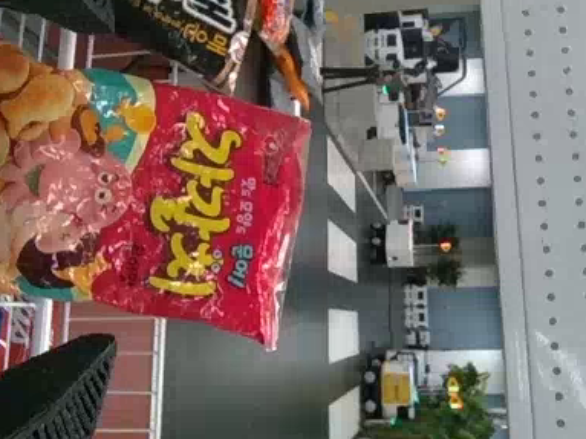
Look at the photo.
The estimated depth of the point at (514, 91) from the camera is 16.2in.
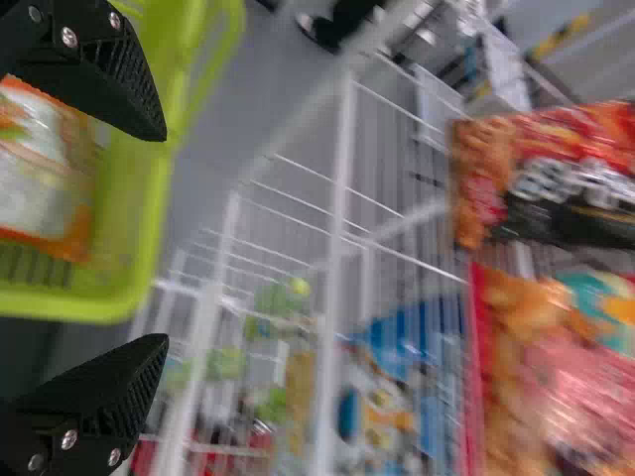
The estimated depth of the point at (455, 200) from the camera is 14.7in.
